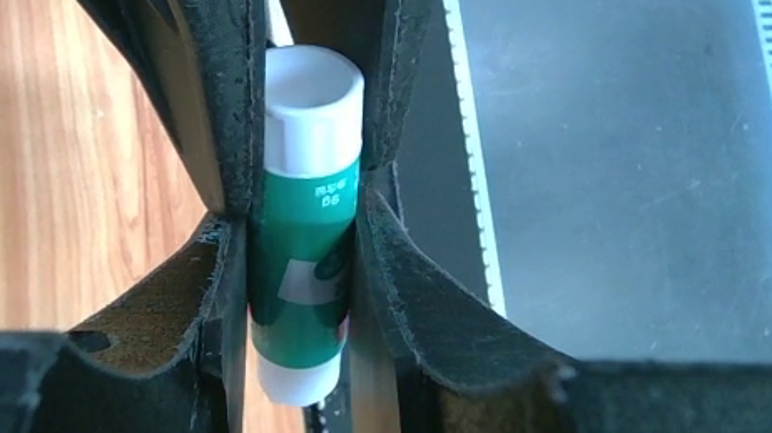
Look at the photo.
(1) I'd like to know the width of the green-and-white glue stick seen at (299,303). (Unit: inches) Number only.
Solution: 0.6
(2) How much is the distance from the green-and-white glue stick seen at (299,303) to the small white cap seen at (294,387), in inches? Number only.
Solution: 0.9
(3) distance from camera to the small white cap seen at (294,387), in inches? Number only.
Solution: 5.4
